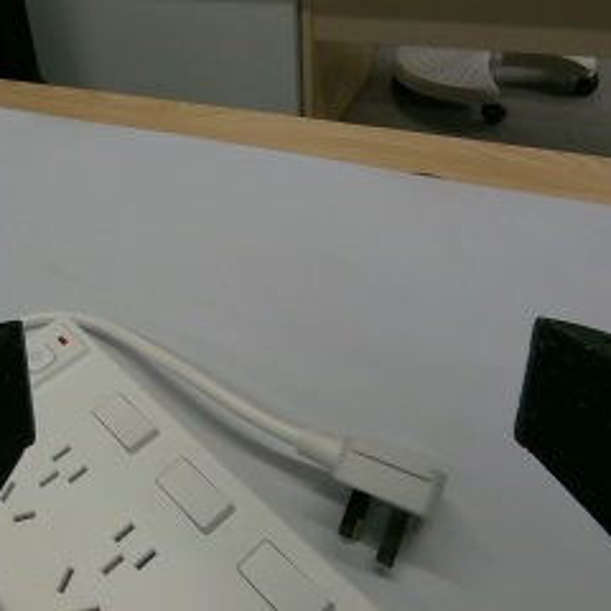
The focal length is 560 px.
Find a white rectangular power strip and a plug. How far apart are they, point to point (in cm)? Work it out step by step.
White rectangular power strip: pixel (126, 528), depth ≈ 19.0 cm
Plug: pixel (390, 474), depth ≈ 18.5 cm
Difference across the image ≈ 9.2 cm
Depth difference = 19.0 - 18.5 = 0.5 cm
Total distance = √(difference across the image² + depth difference²) = √(9.2² + 0.5²) = 9.2 cm
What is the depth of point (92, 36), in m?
1.569
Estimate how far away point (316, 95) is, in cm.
150.1
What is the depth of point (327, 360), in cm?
26.7
